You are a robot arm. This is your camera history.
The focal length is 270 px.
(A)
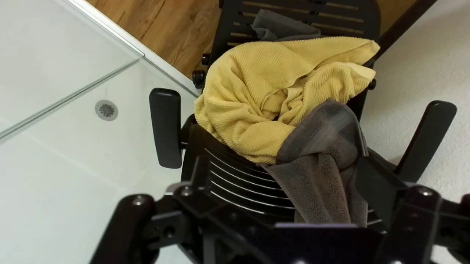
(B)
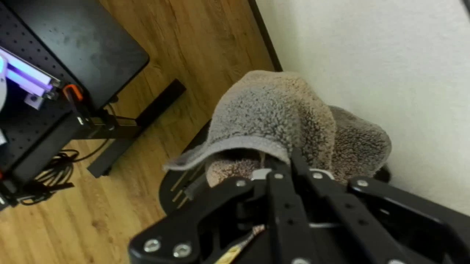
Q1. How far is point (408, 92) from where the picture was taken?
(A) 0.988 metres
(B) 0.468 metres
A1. (B) 0.468 metres

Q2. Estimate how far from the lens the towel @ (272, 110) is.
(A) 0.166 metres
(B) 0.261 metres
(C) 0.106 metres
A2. (A) 0.166 metres

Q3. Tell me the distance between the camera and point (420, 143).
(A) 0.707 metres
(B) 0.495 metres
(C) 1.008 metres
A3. (B) 0.495 metres

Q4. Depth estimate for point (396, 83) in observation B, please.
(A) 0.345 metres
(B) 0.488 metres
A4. (B) 0.488 metres

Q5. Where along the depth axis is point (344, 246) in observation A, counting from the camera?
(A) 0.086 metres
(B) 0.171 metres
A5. (A) 0.086 metres

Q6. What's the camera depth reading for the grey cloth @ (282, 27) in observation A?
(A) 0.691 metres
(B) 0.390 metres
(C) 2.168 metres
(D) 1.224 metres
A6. (A) 0.691 metres

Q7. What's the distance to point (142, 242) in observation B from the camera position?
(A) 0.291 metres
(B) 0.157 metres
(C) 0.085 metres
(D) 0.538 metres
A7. (C) 0.085 metres

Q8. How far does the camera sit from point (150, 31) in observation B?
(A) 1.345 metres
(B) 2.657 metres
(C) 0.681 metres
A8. (A) 1.345 metres

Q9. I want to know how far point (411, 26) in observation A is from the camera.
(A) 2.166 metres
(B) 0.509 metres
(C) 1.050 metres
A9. (C) 1.050 metres

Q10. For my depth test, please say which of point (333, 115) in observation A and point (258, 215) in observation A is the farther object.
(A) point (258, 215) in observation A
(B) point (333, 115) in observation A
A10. (B) point (333, 115) in observation A

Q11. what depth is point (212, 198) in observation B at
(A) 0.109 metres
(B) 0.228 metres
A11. (A) 0.109 metres

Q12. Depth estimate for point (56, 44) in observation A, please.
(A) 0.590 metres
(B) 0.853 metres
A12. (B) 0.853 metres

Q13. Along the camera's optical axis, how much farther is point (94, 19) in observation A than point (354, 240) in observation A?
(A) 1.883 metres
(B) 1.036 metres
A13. (B) 1.036 metres

